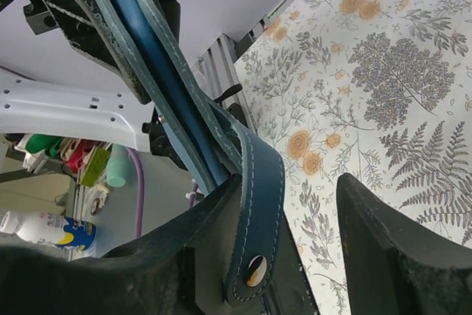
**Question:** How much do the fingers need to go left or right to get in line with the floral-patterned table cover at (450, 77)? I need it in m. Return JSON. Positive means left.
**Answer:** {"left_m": -0.162}

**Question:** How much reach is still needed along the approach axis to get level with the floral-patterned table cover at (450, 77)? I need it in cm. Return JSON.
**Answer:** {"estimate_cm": 21.0}

